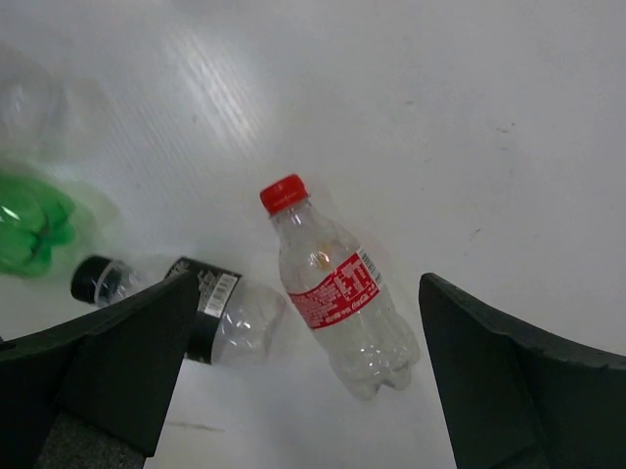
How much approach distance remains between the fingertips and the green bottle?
7.5 cm.

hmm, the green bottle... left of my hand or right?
Left.

